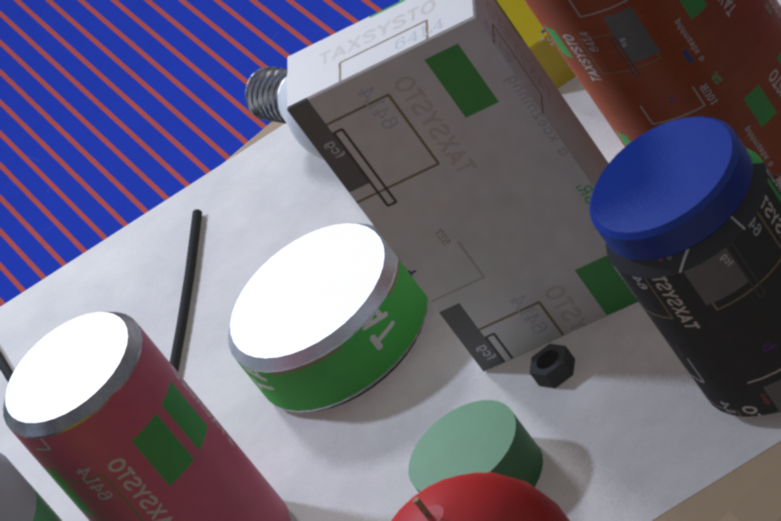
1. Quick one: depth of the can at x=326, y=318 (meters)? Round it.
It's about 1.5 m away.
2. Along the viewing direction, how far away is the surface at x=778, y=328 (meters)? Round it.
Roughly 1.4 m.
3. Depth reading at the cylinder at x=475, y=446 (meters)? Round it.
Estimated at 1.4 m.
4. Check whether the distance from the camera to the jar at x=701, y=254 is below 2 m. (Y/N)
Y
5. How far is the nut at x=552, y=365 from where the picture was taken (meters)? Round it.
Depth: 1.5 m.
6. For the surface at x=374, y=194 and the surface at x=187, y=250, whose distance to the camera is larger?
The surface at x=187, y=250 is deeper.
